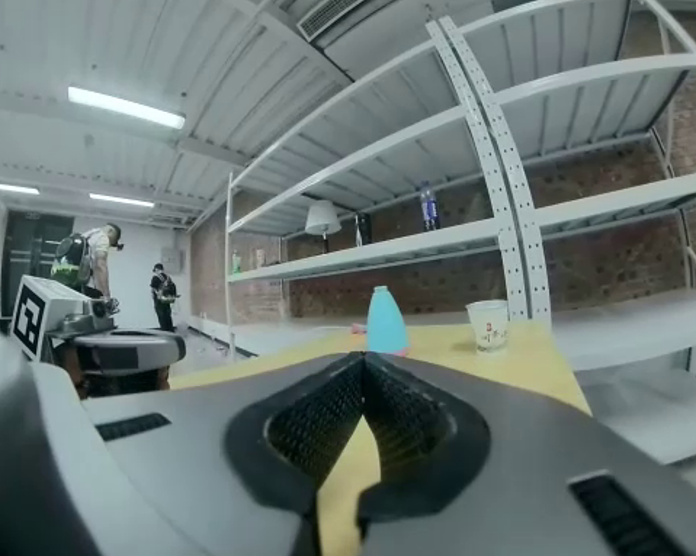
Let me know whether the light blue cone-shaped container located at (387, 320) is farther from the camera than 20 centimetres. (Y/N)
Y
Let me know whether pixel (502, 99) is farther from the camera than 100 centimetres. (Y/N)
N
Let me know whether pixel (253, 314) is farther from the camera than 400 centimetres. (Y/N)
N
Let me know whether pixel (300, 222) is farther from the camera than 100 centimetres. (Y/N)
Y
Let me know whether pixel (279, 131) is farther from the camera than 100 centimetres. (Y/N)
Y
Let me know whether pixel (318, 198) is farther from the camera than 90 centimetres. (Y/N)
Y
Who's farther from the camera here, pixel (459, 350) or pixel (456, 292)?
pixel (456, 292)
